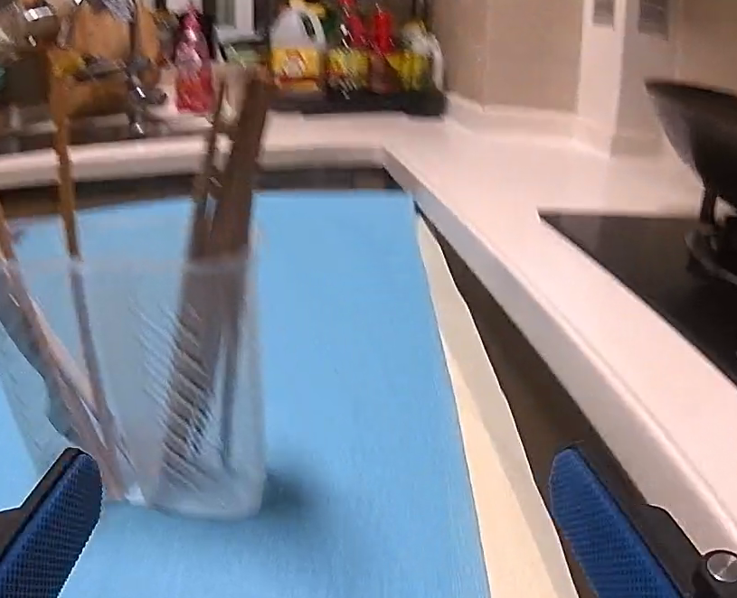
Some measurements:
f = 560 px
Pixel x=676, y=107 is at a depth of 17.3 in.
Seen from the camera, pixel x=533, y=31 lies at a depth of 38.8 in.
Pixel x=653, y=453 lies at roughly 10.8 in from the camera.
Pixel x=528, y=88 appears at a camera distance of 41.0 in.
